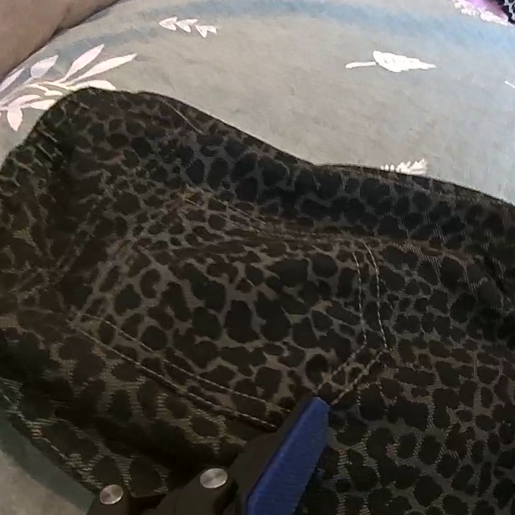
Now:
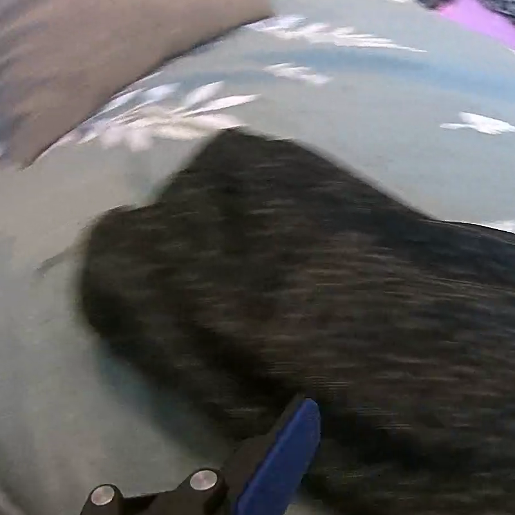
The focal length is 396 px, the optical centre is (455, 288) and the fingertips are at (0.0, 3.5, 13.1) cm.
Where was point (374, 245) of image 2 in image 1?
[229, 199]
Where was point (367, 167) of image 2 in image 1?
[248, 114]
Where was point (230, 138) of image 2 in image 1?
[77, 97]
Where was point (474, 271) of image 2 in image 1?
[354, 223]
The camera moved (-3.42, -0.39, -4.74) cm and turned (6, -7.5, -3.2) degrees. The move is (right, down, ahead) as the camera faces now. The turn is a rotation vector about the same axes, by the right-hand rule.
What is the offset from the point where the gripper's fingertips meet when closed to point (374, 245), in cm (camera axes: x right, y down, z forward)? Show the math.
Match in image 1: (229, 199)
Lens distortion: too large to triangulate
Depth ≈ 21.3 cm
Right of the camera = (x - centre x) × depth / focal length = (374 - 455) × 21.3 / 396 = -4.4 cm
Down from the camera = (y - centre y) × depth / focal length = (245 - 288) × 21.3 / 396 = -2.3 cm
From the fingertips = (right, down, depth) - fingertips = (-4.4, -2.3, 21.3) - (0.0, 3.5, 13.1) = (-4.4, -5.8, 8.2) cm
Would closing now pinch that exact spot? no
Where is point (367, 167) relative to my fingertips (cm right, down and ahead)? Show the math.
Match in image 1: (248, 114)
Lens distortion: too large to triangulate
Depth ≈ 29.4 cm
Right of the camera ≈ -6.8 cm
Down from the camera ≈ -9.5 cm
From the fingertips = (right, down, depth) - fingertips = (-6.8, -9.5, 29.4) - (0.0, 3.5, 13.1) = (-6.8, -13.0, 16.3) cm
Would closing now pinch that exact spot? no
